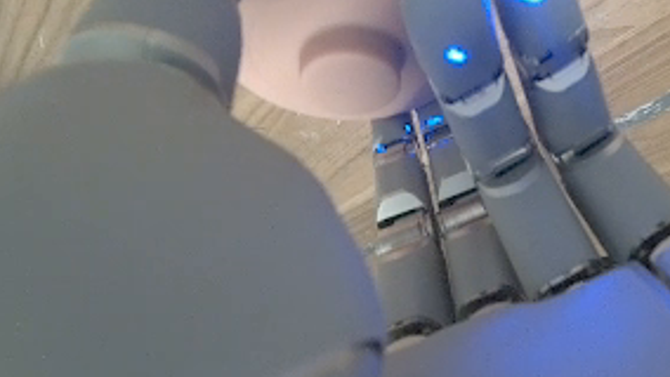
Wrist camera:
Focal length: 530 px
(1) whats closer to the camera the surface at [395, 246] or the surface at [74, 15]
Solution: The surface at [395, 246]
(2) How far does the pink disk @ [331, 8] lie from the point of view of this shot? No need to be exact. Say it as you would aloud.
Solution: Five inches
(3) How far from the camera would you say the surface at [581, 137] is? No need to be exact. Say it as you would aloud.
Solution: Four inches
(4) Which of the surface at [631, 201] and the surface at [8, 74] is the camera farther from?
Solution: The surface at [8, 74]
